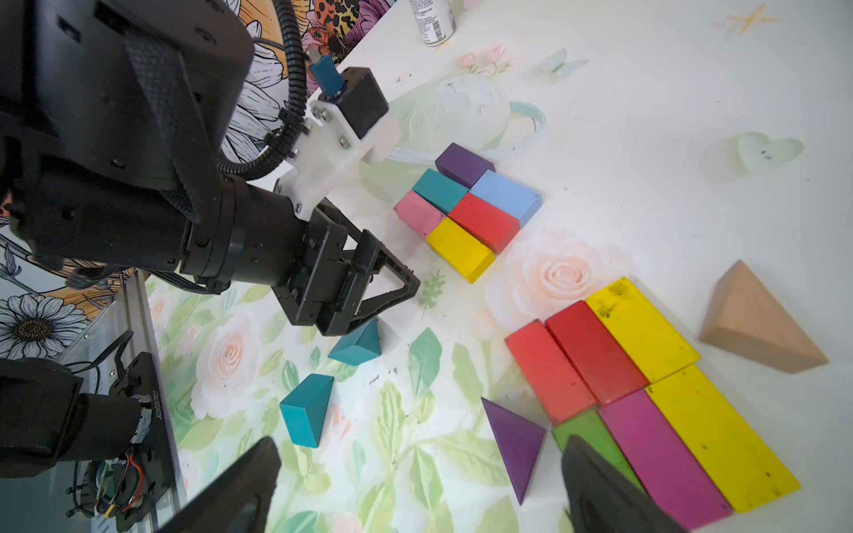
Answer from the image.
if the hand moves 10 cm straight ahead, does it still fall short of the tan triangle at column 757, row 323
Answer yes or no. no
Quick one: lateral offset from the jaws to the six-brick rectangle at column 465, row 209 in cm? right by 4.2 cm
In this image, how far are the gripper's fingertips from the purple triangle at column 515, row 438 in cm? about 10.9 cm
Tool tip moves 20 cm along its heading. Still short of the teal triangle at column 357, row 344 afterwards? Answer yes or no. no
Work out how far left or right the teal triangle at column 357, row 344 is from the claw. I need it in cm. left by 5.3 cm
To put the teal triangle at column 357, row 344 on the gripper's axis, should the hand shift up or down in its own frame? down
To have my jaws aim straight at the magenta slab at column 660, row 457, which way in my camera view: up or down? down
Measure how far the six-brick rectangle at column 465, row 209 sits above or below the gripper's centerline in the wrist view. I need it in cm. up by 1.7 cm
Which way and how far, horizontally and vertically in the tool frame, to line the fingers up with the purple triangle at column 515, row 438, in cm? right by 5.7 cm, down by 7.2 cm
